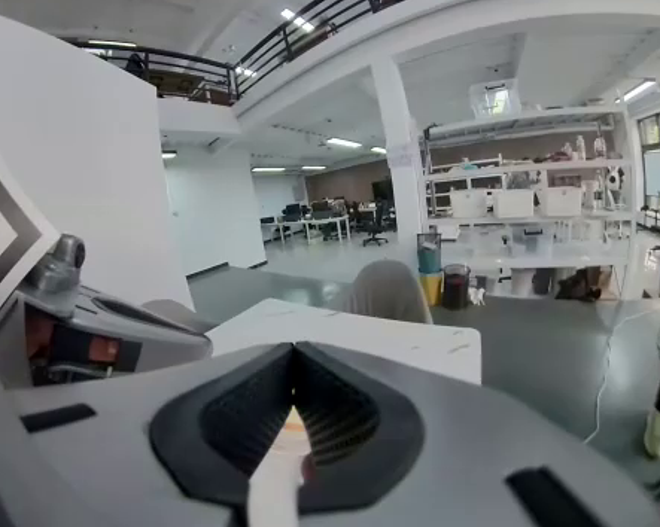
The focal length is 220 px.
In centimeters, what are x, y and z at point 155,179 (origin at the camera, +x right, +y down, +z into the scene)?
(-104.7, -49.6, 104.3)

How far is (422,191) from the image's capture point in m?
2.011

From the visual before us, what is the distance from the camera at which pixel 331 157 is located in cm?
552.4

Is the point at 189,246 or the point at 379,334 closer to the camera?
the point at 379,334

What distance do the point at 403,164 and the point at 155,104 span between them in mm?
2055

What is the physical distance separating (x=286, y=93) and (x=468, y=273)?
9.277 ft

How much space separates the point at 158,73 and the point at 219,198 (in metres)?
2.609

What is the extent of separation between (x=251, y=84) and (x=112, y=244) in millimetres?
3558

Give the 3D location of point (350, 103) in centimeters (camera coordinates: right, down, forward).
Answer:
(41.6, -252.5, 308.1)

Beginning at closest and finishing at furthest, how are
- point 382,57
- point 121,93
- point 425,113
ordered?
point 121,93 → point 382,57 → point 425,113

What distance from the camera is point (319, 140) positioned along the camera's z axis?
14.509ft

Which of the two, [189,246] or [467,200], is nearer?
[467,200]

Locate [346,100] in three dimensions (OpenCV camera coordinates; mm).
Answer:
(334, -2480, 2949)

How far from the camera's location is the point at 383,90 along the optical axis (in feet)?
5.814

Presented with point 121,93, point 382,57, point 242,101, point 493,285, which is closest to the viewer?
point 121,93

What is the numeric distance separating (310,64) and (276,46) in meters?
1.326

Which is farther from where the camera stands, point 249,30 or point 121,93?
point 249,30

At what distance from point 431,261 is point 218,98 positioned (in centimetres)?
405.0

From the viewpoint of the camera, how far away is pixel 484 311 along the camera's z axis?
1.820m

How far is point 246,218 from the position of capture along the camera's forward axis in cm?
465.3

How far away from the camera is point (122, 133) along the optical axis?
0.809 m

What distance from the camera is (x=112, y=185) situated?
80.7 centimetres

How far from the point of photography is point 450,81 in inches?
98.78
